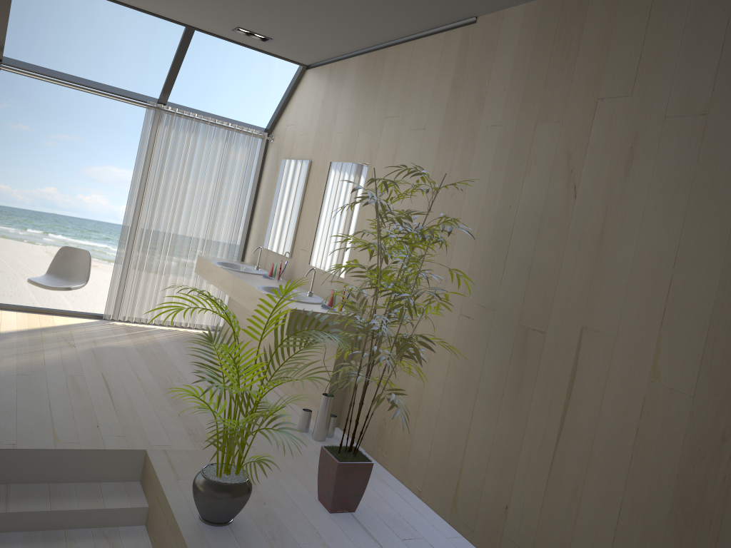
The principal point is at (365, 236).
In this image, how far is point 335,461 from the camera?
303 centimetres

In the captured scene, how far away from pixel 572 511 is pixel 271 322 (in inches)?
58.1

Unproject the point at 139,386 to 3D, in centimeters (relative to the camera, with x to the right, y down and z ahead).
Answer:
(-154, 103, 431)

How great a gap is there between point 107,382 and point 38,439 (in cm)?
108

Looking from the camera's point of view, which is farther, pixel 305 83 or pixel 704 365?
pixel 305 83

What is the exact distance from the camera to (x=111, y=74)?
1511 cm

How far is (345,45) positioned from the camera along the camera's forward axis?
499cm

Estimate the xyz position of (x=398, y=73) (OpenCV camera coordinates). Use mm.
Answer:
(235, -1148, 4470)

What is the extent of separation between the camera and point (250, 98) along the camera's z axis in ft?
52.9

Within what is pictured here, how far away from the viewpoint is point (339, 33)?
15.5ft

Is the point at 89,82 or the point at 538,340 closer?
the point at 538,340

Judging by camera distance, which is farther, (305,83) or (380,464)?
(305,83)

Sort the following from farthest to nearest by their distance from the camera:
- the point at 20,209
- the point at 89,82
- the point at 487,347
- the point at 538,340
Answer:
the point at 20,209 > the point at 89,82 > the point at 487,347 > the point at 538,340

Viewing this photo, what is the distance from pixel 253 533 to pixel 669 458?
1711 millimetres

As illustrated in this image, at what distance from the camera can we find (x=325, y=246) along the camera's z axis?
5.00 metres

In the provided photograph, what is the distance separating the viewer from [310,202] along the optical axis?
539 centimetres

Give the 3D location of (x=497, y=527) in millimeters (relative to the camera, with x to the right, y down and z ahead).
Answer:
(612, 1356, 2938)

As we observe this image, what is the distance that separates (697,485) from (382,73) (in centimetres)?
339

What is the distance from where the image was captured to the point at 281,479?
332 centimetres

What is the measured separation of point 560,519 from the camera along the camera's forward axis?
8.69 feet

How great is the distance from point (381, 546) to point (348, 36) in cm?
347

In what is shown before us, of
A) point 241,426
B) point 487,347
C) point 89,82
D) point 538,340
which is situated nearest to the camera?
point 241,426

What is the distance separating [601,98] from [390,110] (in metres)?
1.88
